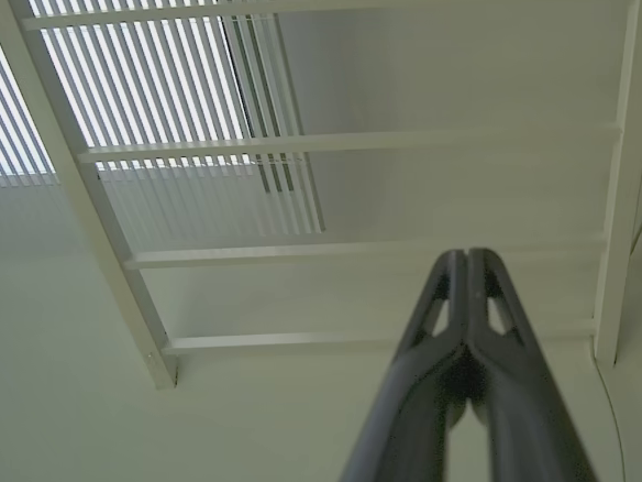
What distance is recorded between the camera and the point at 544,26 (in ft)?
2.629

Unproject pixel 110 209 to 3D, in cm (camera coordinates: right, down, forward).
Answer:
(-32.7, -5.1, 95.9)

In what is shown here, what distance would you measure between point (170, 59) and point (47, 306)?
2.138 feet

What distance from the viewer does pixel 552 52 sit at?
0.818 m

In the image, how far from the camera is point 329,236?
1.097 meters

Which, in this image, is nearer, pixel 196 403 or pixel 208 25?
pixel 208 25

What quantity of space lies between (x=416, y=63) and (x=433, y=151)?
16.1cm

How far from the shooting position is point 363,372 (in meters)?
1.040

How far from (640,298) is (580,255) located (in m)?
0.137

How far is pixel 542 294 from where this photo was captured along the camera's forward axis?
37.51 inches

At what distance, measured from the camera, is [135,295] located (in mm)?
1030

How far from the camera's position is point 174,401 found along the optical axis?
113.5 cm

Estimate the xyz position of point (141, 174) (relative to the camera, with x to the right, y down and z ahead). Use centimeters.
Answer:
(-32.4, -12.5, 110.2)

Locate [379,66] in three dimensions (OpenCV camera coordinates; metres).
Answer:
(0.100, -0.294, 0.900)

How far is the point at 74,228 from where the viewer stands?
1303mm

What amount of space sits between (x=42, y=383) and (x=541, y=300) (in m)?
1.004

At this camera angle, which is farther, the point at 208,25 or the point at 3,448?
the point at 3,448

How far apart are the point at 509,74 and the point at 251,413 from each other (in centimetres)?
78.2

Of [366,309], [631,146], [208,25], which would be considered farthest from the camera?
[366,309]

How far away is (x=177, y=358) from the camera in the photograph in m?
1.147

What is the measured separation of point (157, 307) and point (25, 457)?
1.248 feet

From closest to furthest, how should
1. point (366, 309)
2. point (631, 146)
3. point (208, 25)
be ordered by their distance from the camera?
point (631, 146), point (208, 25), point (366, 309)

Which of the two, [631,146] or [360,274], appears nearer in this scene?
[631,146]
